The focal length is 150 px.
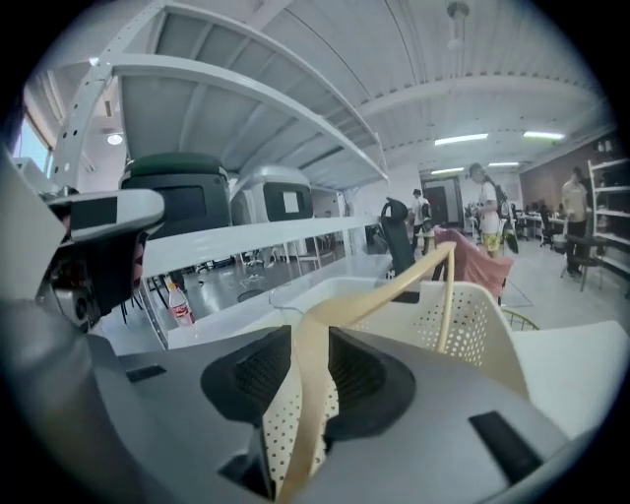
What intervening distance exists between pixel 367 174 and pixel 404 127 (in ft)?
8.522

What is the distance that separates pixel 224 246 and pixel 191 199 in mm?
177

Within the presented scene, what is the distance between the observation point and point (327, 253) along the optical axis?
178.4cm

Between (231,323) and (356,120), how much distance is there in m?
1.604

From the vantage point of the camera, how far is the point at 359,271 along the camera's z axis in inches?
46.65

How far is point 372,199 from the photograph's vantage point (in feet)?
15.680

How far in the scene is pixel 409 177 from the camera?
3975mm

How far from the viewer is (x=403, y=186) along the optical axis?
416.5cm

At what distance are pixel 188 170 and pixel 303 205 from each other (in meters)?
0.422

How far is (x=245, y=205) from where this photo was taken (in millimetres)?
462

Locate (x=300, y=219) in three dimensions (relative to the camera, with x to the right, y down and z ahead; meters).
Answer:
(-0.048, -0.145, 0.592)

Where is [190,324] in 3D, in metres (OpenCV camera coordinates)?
(-0.523, 0.299, 0.497)

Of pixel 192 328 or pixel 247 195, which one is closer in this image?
pixel 247 195

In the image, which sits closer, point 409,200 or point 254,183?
point 254,183

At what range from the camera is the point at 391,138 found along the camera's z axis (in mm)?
2682

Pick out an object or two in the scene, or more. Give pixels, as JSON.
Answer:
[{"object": "container", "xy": [475, 320]}, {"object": "hanger", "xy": [396, 283]}]

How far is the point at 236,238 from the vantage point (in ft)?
0.830

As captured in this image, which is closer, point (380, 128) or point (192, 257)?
point (192, 257)
